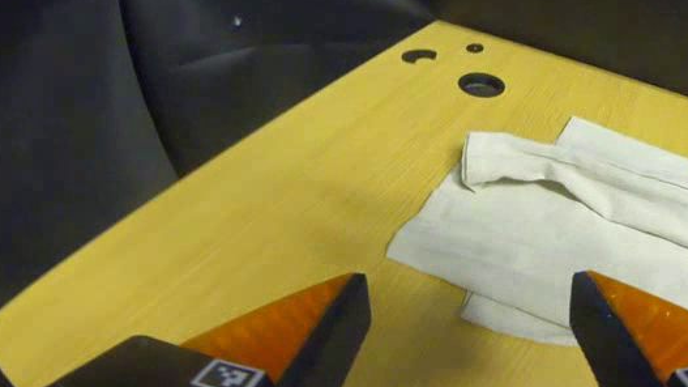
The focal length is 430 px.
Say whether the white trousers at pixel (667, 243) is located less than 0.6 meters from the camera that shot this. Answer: Yes.
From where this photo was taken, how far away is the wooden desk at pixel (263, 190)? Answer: As far as I can tell, the wooden desk at pixel (263, 190) is 0.352 meters from the camera.
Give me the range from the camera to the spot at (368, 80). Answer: The depth of the spot at (368, 80) is 0.464 meters.
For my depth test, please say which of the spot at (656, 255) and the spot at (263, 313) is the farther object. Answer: Between the spot at (656, 255) and the spot at (263, 313), the one lying at greater depth is the spot at (656, 255).
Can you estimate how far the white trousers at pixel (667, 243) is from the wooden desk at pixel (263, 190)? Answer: Measured in 3D, the distance from the wooden desk at pixel (263, 190) to the white trousers at pixel (667, 243) is 0.332 meters.
